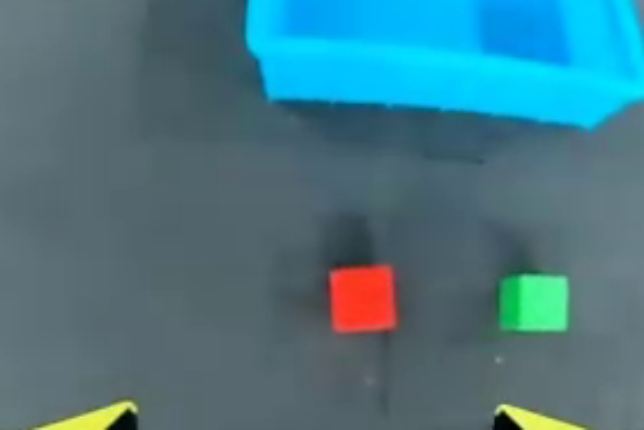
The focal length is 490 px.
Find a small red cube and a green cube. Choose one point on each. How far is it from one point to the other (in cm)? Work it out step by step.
Small red cube: at (364, 293), depth ≈ 24.3 cm
Green cube: at (532, 302), depth ≈ 24.5 cm
Gap across the image ≈ 9.4 cm
Depth gap = 24.5 - 24.3 = 0.2 cm
Total distance = sqrt(gap across the image^2 + depth gap^2) = sqrt(9.4^2 + 0.2^2) = 9.4 cm
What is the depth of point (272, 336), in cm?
26.5
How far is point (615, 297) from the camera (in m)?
0.27
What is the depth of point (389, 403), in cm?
26.2
